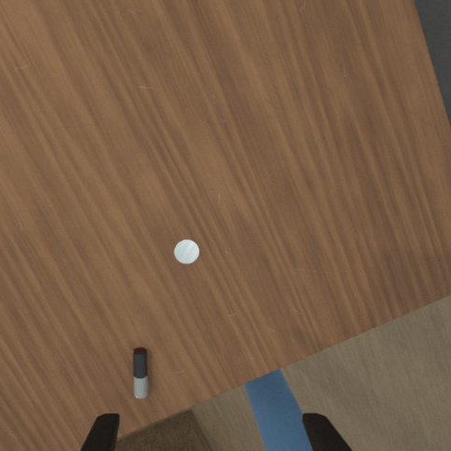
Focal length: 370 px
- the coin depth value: 36.1cm
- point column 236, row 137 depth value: 34.2cm
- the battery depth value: 37.3cm
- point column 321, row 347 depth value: 39.1cm
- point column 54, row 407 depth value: 39.4cm
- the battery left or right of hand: left
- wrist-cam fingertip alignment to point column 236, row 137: right 4.1cm / up 8.9cm
